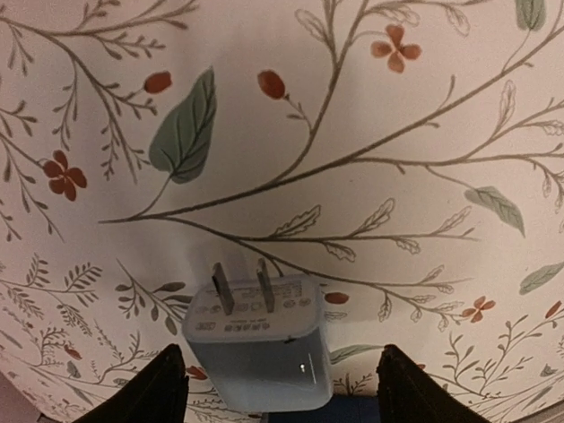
[request] Please report the distance between the lens and point (203, 185). Measure in centimeters.
[reply] ~8.5 cm
[request] Point (99, 9) or point (129, 220), which one's closer?
[reply] point (99, 9)
[request] How far back from the lens is point (420, 93) (centimeters)?
[reply] ~7.0 cm
[request] How far off is point (94, 371) from whoever took this picture (centimeters)?
[reply] ~14.3 cm
[request] What's the depth of point (210, 148) in this frame (centimeters)?
[reply] ~8.0 cm
[request] What's the spatial distance between point (129, 220) and point (99, 9) (centimeters)?
[reply] ~6.7 cm
